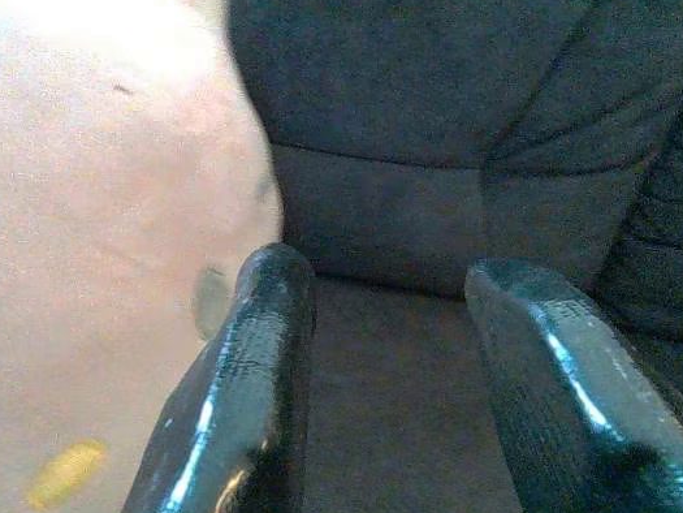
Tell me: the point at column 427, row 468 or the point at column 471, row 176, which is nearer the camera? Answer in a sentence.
Between the point at column 427, row 468 and the point at column 471, row 176, the one closer to the camera is the point at column 427, row 468.

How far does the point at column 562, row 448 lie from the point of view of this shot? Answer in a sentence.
The point at column 562, row 448 lies at roughly 6.5 centimetres from the camera.

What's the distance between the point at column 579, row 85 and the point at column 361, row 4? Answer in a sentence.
The Euclidean distance from the point at column 579, row 85 to the point at column 361, row 4 measures 16.3 centimetres.

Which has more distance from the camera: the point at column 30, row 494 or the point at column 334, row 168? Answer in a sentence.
Between the point at column 334, row 168 and the point at column 30, row 494, the object deeper in the scene is the point at column 334, row 168.

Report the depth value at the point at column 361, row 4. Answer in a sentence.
Looking through the camera, the point at column 361, row 4 is about 35.3 centimetres away.

